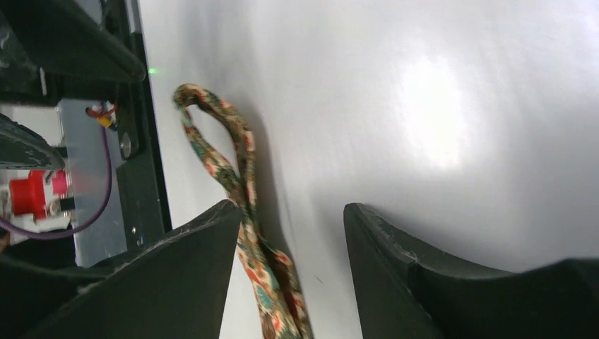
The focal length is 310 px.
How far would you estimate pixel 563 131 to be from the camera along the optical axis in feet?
0.301

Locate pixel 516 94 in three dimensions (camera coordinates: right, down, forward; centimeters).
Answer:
(7.2, -2.4, 9.9)

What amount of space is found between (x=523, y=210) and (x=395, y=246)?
0.051 meters

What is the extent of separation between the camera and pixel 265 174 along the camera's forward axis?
196mm

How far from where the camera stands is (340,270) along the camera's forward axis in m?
0.158

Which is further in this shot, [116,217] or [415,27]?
[116,217]

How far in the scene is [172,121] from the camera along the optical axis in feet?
0.951

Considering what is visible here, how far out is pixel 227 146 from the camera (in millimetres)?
225

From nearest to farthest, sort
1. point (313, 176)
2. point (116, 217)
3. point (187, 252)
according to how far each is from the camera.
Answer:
point (187, 252) < point (313, 176) < point (116, 217)

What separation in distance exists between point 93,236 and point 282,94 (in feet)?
1.791

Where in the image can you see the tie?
[244, 191]

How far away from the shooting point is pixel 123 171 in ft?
1.301

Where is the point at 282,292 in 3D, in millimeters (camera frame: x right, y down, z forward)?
(-9, 73, 179)

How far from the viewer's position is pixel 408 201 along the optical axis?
12.9 cm

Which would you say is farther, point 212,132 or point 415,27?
point 212,132

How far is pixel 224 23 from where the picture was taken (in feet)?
0.708

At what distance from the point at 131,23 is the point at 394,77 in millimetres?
334

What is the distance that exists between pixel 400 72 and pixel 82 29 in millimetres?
175
